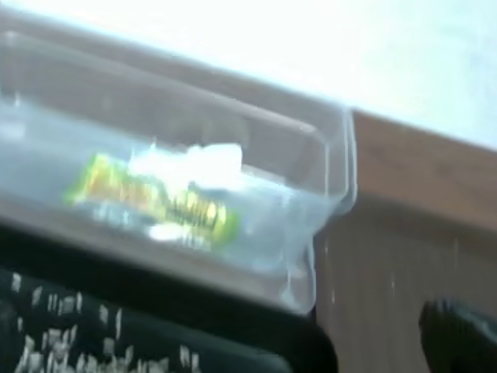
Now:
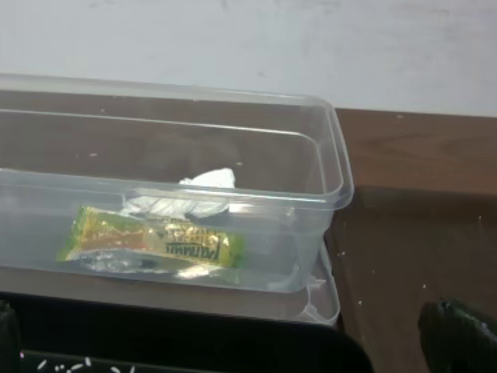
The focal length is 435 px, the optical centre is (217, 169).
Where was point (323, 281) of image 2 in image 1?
[304, 273]
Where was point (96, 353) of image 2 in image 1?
[87, 291]
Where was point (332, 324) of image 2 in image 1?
[306, 313]
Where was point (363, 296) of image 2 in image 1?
[336, 291]
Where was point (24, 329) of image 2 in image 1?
[24, 258]
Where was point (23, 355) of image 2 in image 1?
[20, 278]
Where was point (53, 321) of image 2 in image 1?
[53, 256]
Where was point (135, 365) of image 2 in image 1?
[122, 308]
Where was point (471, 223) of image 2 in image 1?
[447, 245]
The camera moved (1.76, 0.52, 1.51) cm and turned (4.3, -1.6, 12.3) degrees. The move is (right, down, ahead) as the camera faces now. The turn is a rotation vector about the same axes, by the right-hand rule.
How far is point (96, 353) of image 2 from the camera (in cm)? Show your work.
In image 1: (87, 291)
Lens distortion: small
Corrected for the turn = (87, 291) rotated by (-4.3, 1.6, -12.3) degrees = (130, 350)
Shift in x = 130 − 96 = 34 px
Pixels from centre = 130 − 217 = -87 px
Depth = (focal length × move right − pixels from centre × move ahead) / shift = (435 × 1.76 − (-87) × 1.51) / 34 = (765.6 − (-131.37)) / 34 = 896.97 / 34 = 26.4 cm
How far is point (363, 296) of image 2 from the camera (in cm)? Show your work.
In image 1: (336, 291)
Lens distortion: small
Corrected for the turn = (336, 291) rotated by (-4.3, 1.6, -12.3) degrees = (380, 297)
Shift in x = 380 − 363 = 17 px
Pixels from centre = 380 − 217 = 163 px
Depth = (focal length × move right − pixels from centre × move ahead) / shift = (435 × 1.76 − 163 × 1.51) / 17 = (765.6 − 246.13) / 17 = 519.47 / 17 = 30.6 cm
